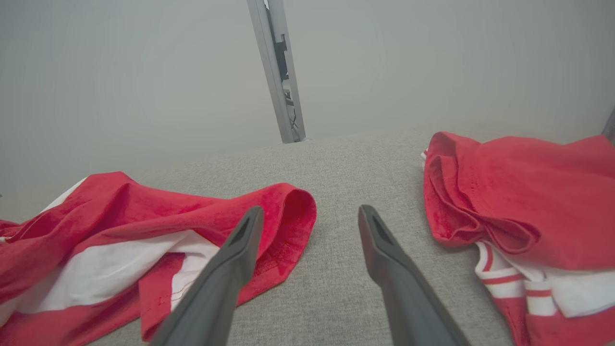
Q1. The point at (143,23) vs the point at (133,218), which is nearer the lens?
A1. the point at (133,218)

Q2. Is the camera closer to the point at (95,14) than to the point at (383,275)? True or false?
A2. false

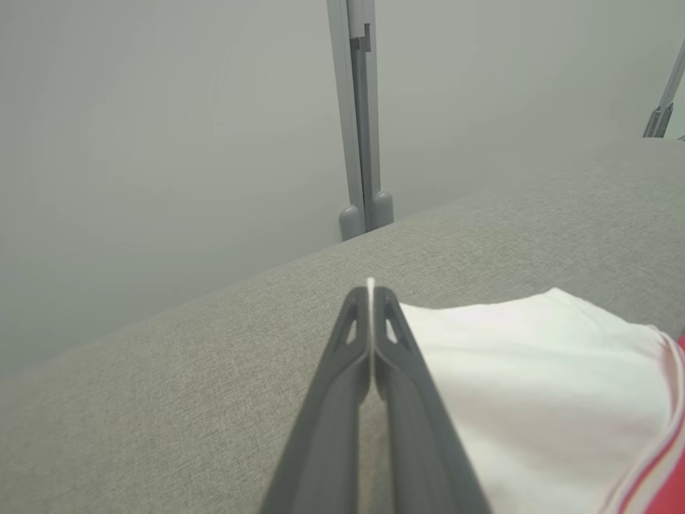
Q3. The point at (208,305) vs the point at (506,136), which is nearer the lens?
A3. the point at (208,305)

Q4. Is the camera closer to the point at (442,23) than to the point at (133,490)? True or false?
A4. false

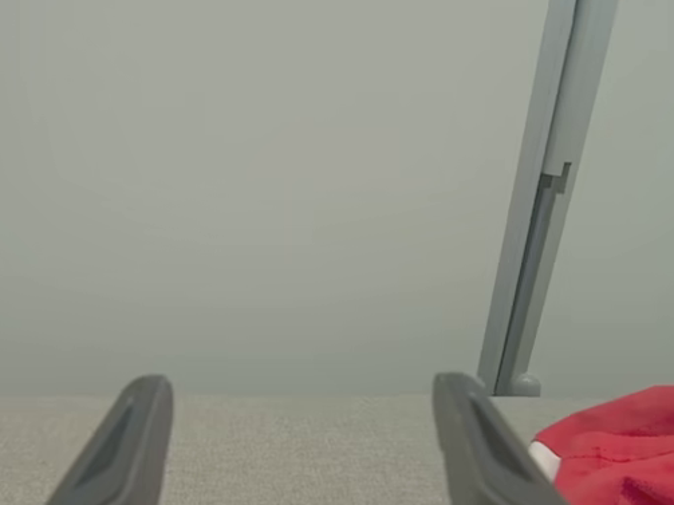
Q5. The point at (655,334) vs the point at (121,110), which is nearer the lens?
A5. the point at (121,110)

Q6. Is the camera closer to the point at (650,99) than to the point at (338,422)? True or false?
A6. false

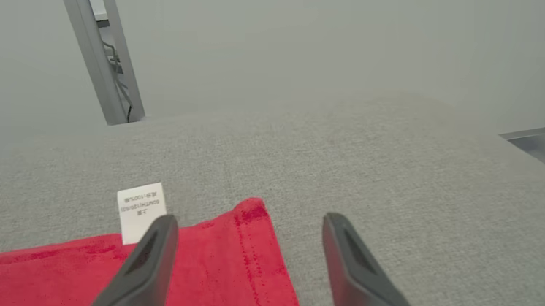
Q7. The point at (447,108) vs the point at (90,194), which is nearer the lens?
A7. the point at (90,194)

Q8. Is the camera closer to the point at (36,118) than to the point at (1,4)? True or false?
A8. false

